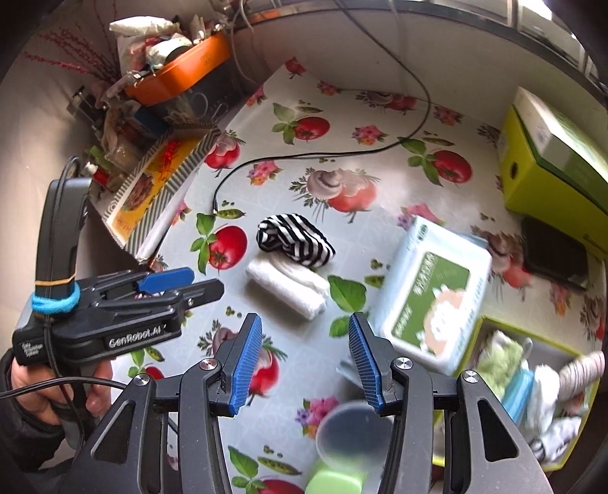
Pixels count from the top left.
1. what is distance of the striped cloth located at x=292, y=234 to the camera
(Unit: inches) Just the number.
9.8
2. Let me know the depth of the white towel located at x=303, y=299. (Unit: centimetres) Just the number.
23.9
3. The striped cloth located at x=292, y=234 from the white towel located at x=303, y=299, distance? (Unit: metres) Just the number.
0.069
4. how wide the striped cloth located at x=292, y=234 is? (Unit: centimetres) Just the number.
4.9
